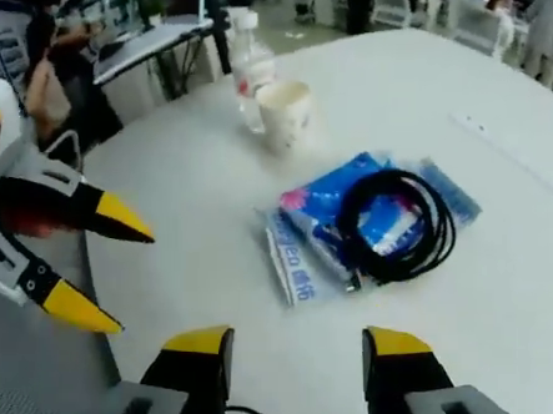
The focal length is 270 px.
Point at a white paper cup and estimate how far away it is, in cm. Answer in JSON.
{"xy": [287, 126], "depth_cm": 30.1}
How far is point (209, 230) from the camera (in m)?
0.279
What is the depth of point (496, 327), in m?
0.169
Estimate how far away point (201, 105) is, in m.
0.477
